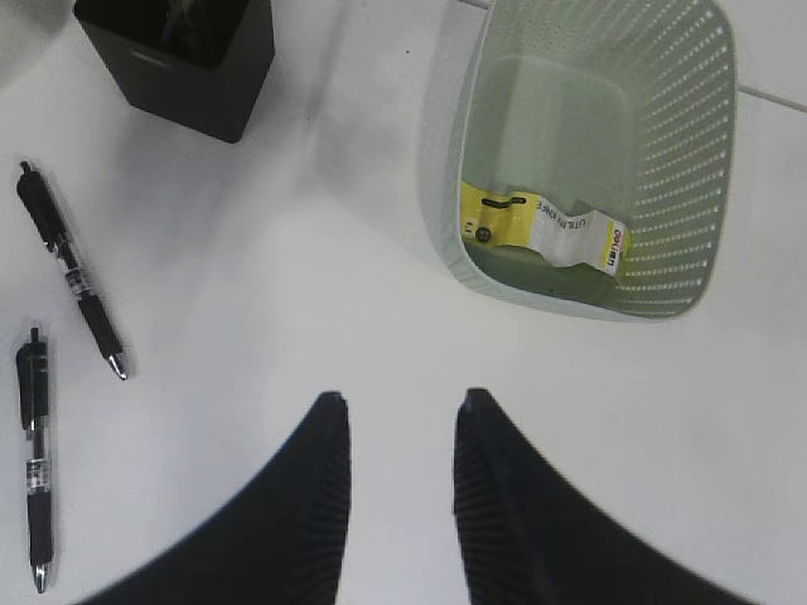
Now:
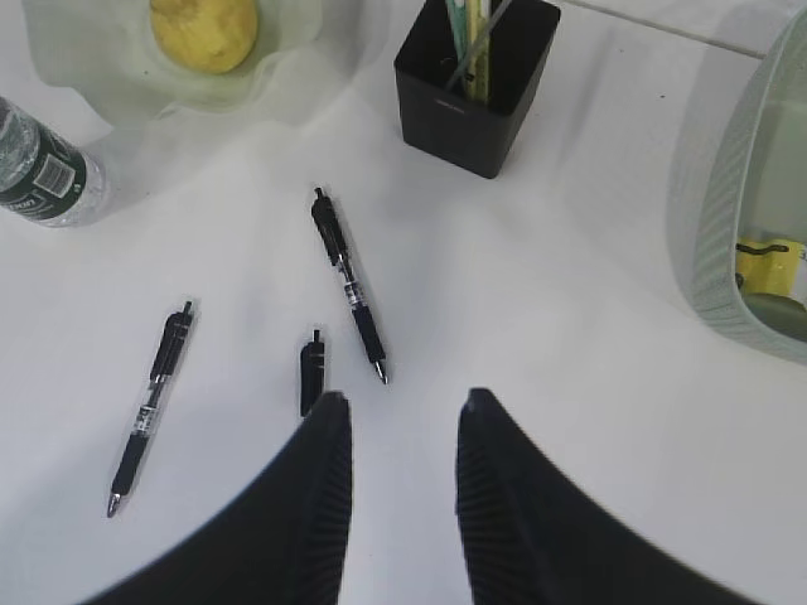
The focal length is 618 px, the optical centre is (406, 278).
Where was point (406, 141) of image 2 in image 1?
[131, 104]
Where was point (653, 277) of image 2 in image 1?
[408, 238]
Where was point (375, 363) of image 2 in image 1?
[109, 358]
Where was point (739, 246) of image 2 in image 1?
[483, 200]
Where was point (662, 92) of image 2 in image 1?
[406, 47]
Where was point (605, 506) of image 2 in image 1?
[372, 473]
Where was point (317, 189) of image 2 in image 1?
[22, 163]
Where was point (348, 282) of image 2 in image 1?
[70, 270]
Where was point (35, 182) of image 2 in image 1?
out of view
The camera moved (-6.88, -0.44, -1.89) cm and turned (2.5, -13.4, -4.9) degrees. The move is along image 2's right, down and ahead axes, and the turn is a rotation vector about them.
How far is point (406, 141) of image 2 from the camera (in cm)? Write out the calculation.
Match in image 1: (131, 104)
Lens distortion: small
Without the rotation = (131, 104) rotated by (-2.5, 13.4, 4.9) degrees = (305, 128)
Parallax in x = 305 − 406 = -101 px
Pixels from centre = 305 − 406 = -101 px
Depth = (focal length × move right − pixels from centre × move ahead) / parallax = (618 × (-6.88) − (-101) × (-1.89)) / (-101) = (-4251.84 − 190.89) / (-101) = -4442.73 / (-101) = 44.0 cm
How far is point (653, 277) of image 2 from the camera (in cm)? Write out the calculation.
Match in image 1: (408, 238)
Lens distortion: small
Without the rotation = (408, 238) rotated by (-2.5, 13.4, 4.9) degrees = (557, 271)
Parallax in x = 557 − 653 = -96 px
Pixels from centre = 557 − 406 = 151 px
Depth = (focal length × move right − pixels from centre × move ahead) / parallax = (618 × (-6.88) − 151 × (-1.89)) / (-96) = (-4251.84 − (-285.39)) / (-96) = -3966.45 / (-96) = 41.3 cm
